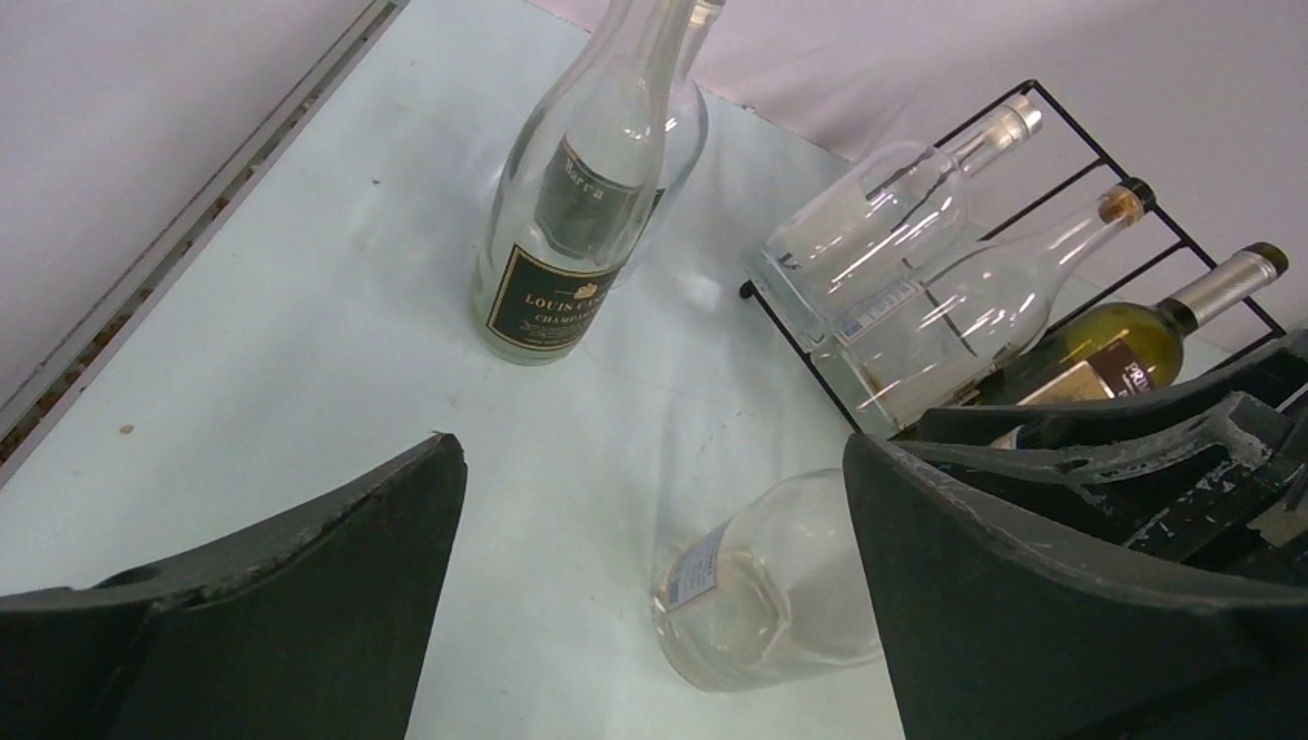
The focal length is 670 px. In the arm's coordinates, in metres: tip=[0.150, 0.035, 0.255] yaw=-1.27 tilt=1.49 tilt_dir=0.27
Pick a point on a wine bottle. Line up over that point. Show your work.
Wine bottle: pixel (579, 178)
Going straight down, the gripper lands at: (469, 658)
Gap right in the image: about -0.003 m
Gap up in the image: about 0.190 m
Image right, in the arm's axes = (cos(yaw), sin(yaw)) = (cos(-1.27), sin(-1.27)) = (0.296, -0.955)
Image up, in the arm's axes = (-sin(yaw), cos(yaw)) = (0.955, 0.296)
Move = gap right * image right + gap up * image up = -0.003 * (0.296, -0.955) + 0.190 * (0.955, 0.296) = (0.181, 0.059) m
New position = tip + move = (0.150, 0.035) + (0.181, 0.059) = (0.331, 0.094) m
Distance to move = sqrt(0.181^2 + 0.059^2) = 0.190 m
Lined up already (within 0.02 m)? 0.190 >= 0.02, so no
